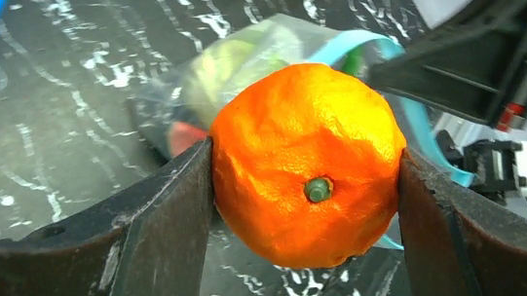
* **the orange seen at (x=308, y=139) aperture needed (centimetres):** 5.9
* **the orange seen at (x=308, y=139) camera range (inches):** 4.9
